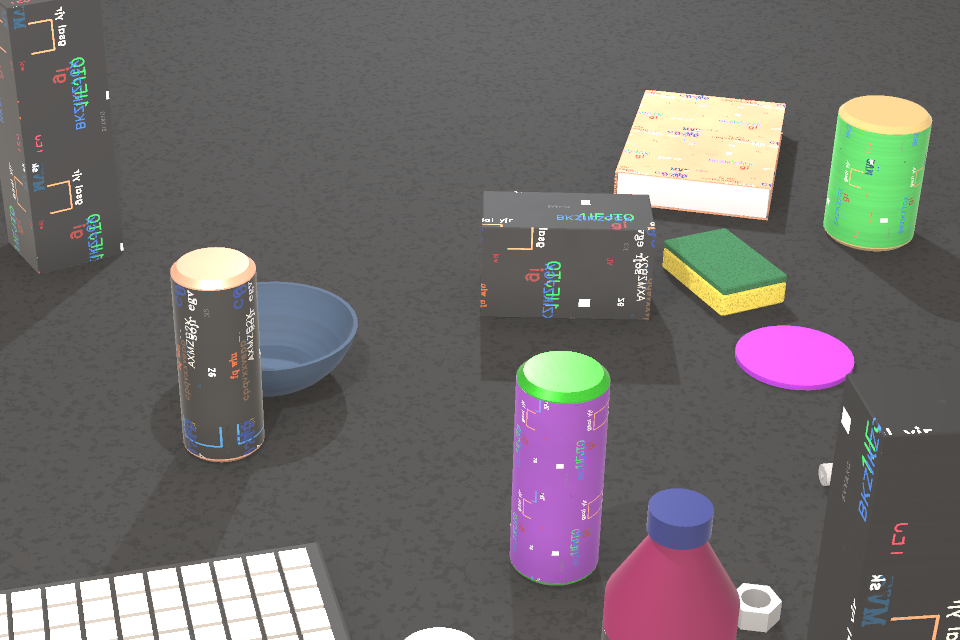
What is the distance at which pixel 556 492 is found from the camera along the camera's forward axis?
953mm

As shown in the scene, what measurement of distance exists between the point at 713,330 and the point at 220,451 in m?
0.391

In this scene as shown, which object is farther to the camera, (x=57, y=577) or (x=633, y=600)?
(x=57, y=577)

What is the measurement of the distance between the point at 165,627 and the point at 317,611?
84mm

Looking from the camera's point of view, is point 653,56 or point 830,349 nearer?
point 830,349

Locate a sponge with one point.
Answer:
[724,271]

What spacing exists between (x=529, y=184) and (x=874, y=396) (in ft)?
2.398

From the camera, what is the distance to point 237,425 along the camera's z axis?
108.0 centimetres

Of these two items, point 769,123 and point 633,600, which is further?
point 769,123

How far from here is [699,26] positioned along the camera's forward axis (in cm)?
184.5

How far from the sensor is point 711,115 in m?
1.546

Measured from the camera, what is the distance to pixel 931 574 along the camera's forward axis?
792 mm

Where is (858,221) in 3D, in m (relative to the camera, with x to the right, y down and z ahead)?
(0.307, -0.080, 1.366)

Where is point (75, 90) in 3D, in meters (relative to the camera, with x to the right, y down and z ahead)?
(-0.304, -0.172, 1.264)

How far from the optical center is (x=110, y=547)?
101.4 cm

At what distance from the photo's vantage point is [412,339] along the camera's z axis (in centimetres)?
123.8

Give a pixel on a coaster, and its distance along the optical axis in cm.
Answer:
(794, 357), 121.9 cm

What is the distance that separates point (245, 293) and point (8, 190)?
370 millimetres

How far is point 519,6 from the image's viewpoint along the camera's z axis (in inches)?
74.42
